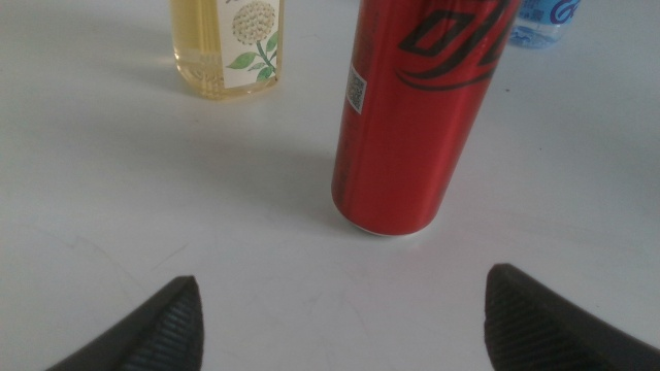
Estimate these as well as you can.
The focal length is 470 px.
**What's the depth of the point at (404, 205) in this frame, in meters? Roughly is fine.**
0.22

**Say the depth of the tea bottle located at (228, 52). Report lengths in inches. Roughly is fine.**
11

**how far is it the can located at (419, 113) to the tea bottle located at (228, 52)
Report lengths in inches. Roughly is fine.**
6

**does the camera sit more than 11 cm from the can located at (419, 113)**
yes

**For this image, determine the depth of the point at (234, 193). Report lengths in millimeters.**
247

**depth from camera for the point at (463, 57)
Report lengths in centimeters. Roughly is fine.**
16

